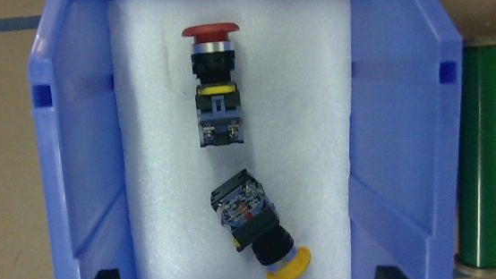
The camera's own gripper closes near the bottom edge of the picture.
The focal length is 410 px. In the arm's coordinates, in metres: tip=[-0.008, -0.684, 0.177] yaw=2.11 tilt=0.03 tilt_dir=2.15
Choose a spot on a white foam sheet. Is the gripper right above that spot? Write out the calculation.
White foam sheet: at (157, 182)
Spot straight below the gripper: (226, 192)
Error right in the picture ≈ -0.050 m
Error up in the picture ≈ 0.002 m
Picture right, in the arm's axes = (cos(yaw), sin(yaw)) = (cos(2.11), sin(2.11)) = (-0.513, 0.858)
Picture up, in the arm's axes = (-sin(yaw), cos(yaw)) = (-0.858, -0.513)
Move = error right · picture right + error up · picture up = -0.050 · (-0.513, 0.858) + 0.002 · (-0.858, -0.513) = (0.024, -0.044) m
New position = tip + move = (-0.008, -0.684) + (0.024, -0.044) = (0.016, -0.728) m
Length of the move = √(0.024² + (-0.044)²) = 0.050 m
Lined up (within 0.02 m)? 0.050 ≥ 0.02, so no
